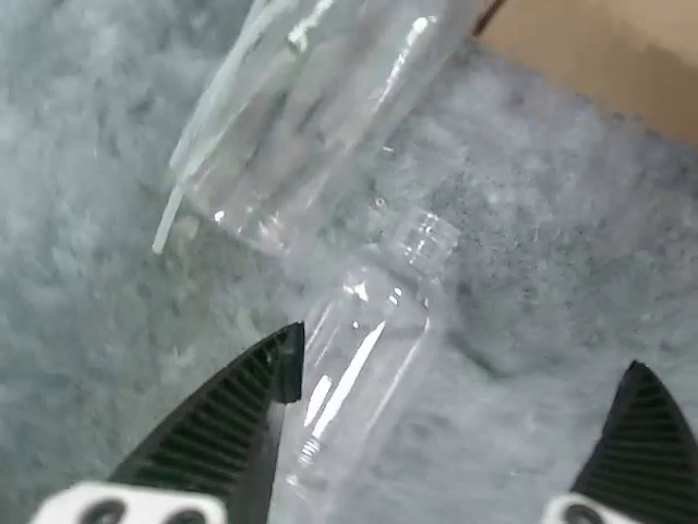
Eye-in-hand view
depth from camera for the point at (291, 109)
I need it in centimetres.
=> 16.2 cm
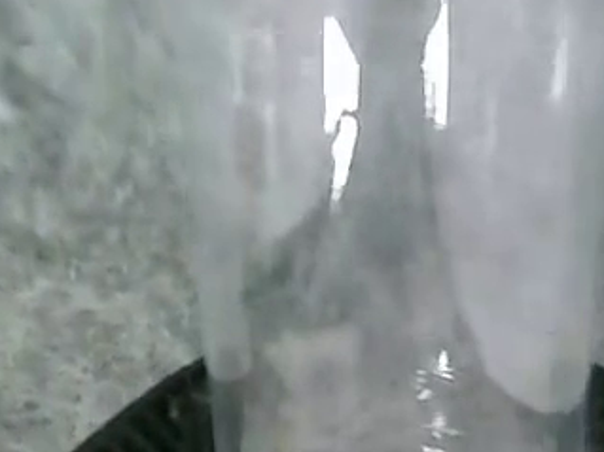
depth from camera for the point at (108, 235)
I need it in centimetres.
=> 11.9 cm
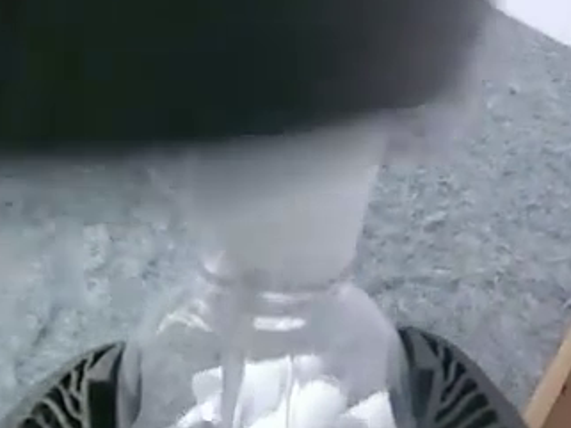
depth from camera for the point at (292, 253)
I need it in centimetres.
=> 11.2 cm
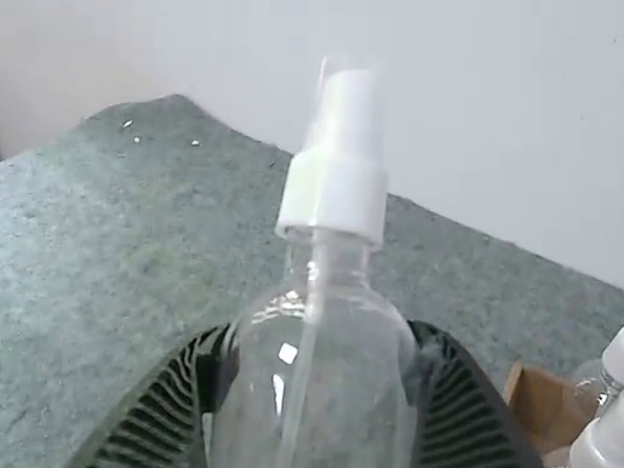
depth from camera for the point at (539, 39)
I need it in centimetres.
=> 38.8 cm
